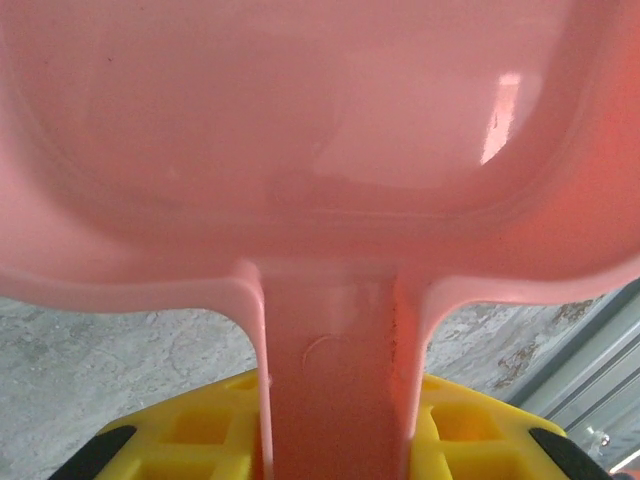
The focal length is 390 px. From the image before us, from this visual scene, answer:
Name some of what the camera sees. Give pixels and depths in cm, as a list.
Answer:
- pink plastic dustpan (301, 150): 8.8 cm

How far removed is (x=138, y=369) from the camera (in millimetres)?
160

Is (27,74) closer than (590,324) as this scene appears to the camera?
Yes

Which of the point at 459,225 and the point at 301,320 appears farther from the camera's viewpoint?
the point at 459,225

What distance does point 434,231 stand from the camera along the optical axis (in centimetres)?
8.2

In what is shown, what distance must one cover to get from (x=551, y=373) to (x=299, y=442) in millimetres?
236

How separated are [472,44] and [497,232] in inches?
1.67

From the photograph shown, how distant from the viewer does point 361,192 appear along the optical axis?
9.2 centimetres

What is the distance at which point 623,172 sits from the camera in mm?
77

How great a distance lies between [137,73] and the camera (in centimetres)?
8.1

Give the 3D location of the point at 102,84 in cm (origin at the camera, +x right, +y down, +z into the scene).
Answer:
(-4.6, -3.3, 8.1)

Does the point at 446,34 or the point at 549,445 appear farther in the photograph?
the point at 446,34

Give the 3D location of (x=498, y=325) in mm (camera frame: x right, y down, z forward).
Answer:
(82, 40, 185)

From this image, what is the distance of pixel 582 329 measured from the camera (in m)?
0.228

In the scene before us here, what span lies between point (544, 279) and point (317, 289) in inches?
1.40

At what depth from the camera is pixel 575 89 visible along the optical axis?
0.293ft

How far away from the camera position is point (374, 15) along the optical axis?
0.270ft

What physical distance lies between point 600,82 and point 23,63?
0.123 meters
